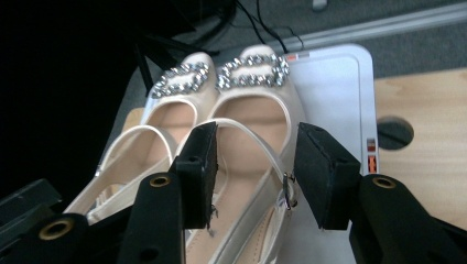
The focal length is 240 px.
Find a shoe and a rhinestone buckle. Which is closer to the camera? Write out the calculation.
Shoe: at (138, 156), depth ≈ 21.4 cm
Rhinestone buckle: at (273, 79), depth ≈ 18.9 cm
Compare the depths: 18.9 < 21.4
Closer: rhinestone buckle
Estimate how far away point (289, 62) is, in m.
0.22
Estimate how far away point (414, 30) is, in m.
0.97
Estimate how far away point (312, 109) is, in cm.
19.2
